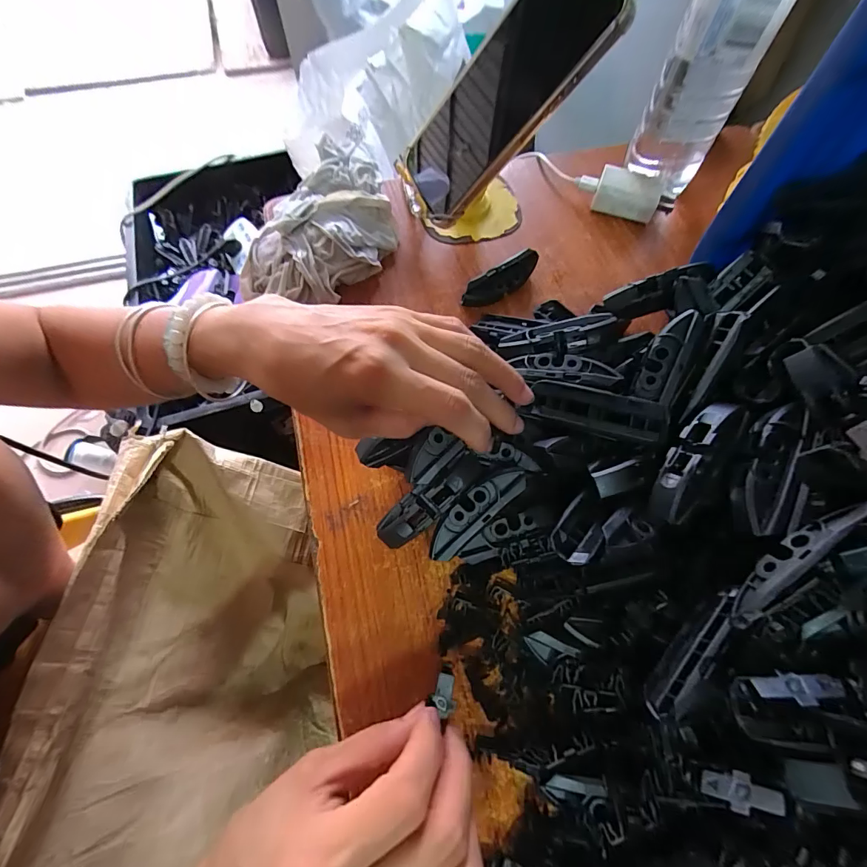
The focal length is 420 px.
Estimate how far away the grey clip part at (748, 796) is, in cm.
15.7
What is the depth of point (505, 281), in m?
0.325
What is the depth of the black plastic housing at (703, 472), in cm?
21.1
